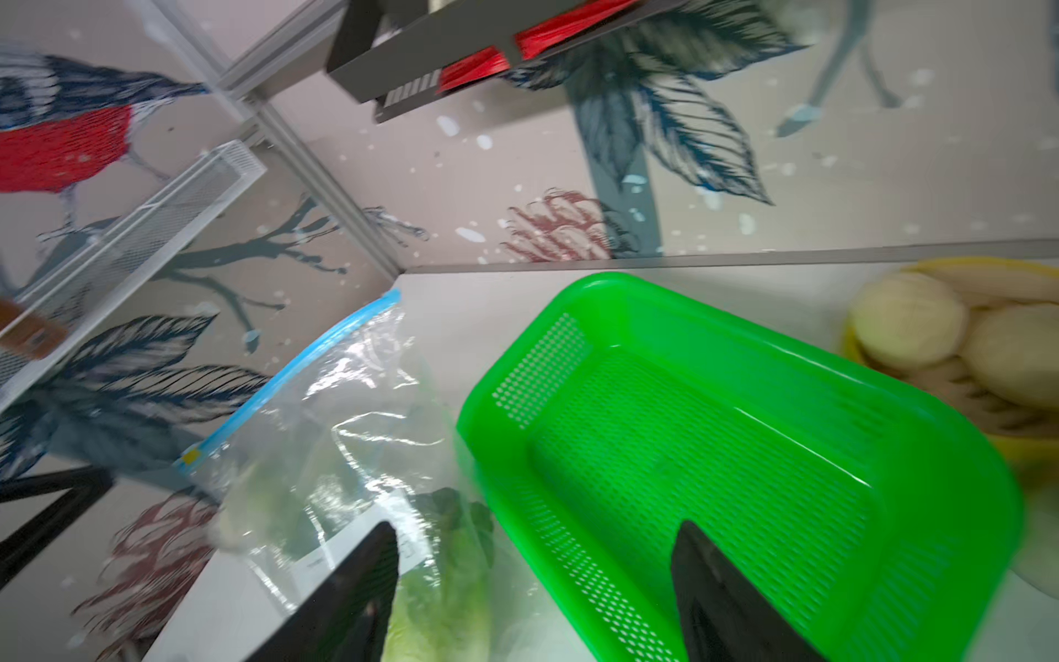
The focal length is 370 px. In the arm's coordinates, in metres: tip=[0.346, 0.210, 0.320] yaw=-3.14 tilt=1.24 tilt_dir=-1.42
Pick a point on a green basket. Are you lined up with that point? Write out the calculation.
Green basket: at (648, 415)
Spot straight below the gripper: (680, 649)
Gap right in the picture ≈ 0.014 m (measured parallel to the ground, though from here the point appears left of the landing spot)
Gap up in the picture ≈ 0.193 m
Picture right, in the arm's axes = (cos(yaw), sin(yaw)) = (cos(-3.14), sin(-3.14)) = (-1.000, -0.002)
Picture up, in the arm's axes = (-sin(yaw), cos(yaw)) = (0.002, -1.000)
Move = gap right * picture right + gap up * picture up = 0.014 * (-1.000, -0.002) + 0.193 * (0.002, -1.000) = (-0.014, -0.193) m
Goal = tip + move = (0.346, 0.210) + (-0.014, -0.193) = (0.332, 0.017) m
Length of the move = sqrt((-0.014)^2 + (-0.193)^2) = 0.194 m
Lined up (within 0.02 m)? 0.194 >= 0.02, so no
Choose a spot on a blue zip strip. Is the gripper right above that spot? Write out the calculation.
Blue zip strip: at (310, 352)
Spot straight below the gripper: (680, 649)
Gap right in the picture ≈ -0.236 m
Gap up in the picture ≈ 0.173 m
Picture right, in the arm's axes = (cos(yaw), sin(yaw)) = (cos(-3.14), sin(-3.14)) = (-1.000, -0.002)
Picture up, in the arm's axes = (-sin(yaw), cos(yaw)) = (0.002, -1.000)
Move = gap right * picture right + gap up * picture up = -0.236 * (-1.000, -0.002) + 0.173 * (0.002, -1.000) = (0.236, -0.173) m
Goal = tip + move = (0.346, 0.210) + (0.236, -0.173) = (0.582, 0.037) m
Length of the move = sqrt(0.236^2 + (-0.173)^2) = 0.293 m
Lined up (within 0.02 m)? 0.293 >= 0.02, so no
